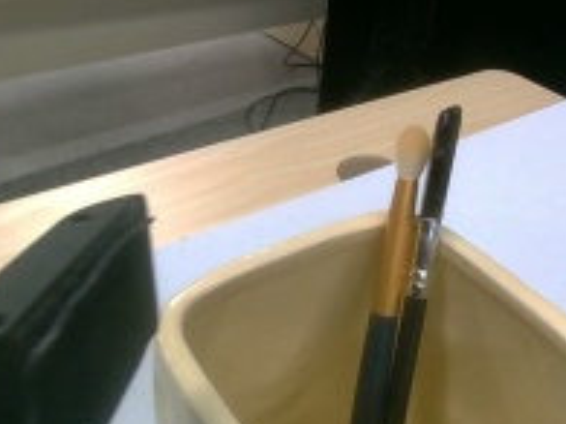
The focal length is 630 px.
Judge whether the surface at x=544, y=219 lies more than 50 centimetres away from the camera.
no

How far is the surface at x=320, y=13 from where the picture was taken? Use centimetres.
179.5 centimetres

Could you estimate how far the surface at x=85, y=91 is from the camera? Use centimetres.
159.4 centimetres

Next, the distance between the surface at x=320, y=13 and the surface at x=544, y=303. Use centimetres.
175.5 centimetres

